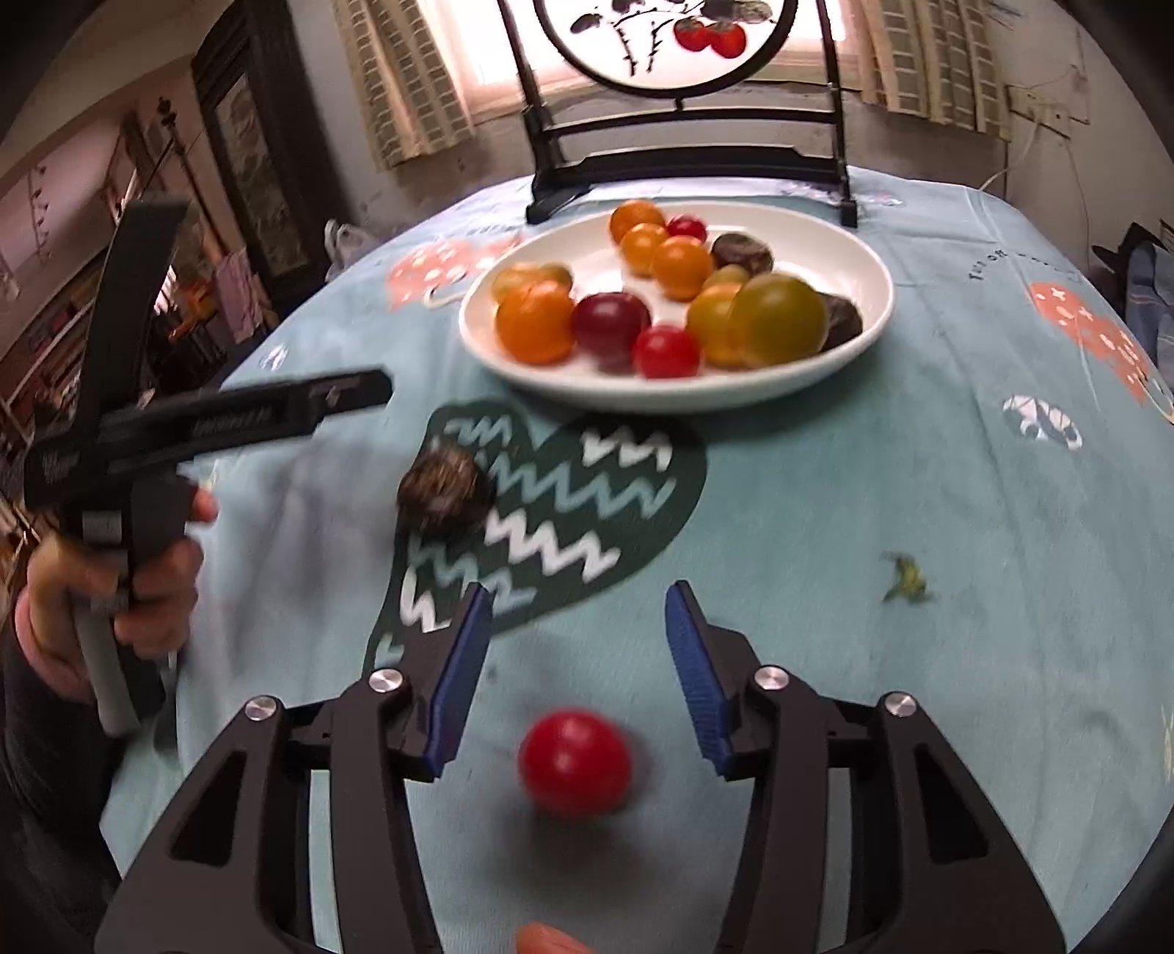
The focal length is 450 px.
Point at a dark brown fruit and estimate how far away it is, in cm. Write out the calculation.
Position in the image: (445, 481)
Endpoints: (419, 536), (472, 453)
Size in the image = √((472 - 419)² + (536 - 453)²) = 98 px
Real size ≈ 4.1 cm
Distance = focal length · real size / size in the image = 450 · 4.1 / 98 = 18.8 cm
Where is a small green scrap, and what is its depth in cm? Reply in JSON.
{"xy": [907, 580], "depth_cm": 11.9}
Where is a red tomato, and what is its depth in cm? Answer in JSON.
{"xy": [574, 764], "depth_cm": 9.3}
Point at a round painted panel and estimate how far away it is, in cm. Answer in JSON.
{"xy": [690, 169], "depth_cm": 40.5}
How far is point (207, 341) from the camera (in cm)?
215.6
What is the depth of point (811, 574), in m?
0.13
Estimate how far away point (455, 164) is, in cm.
108.4
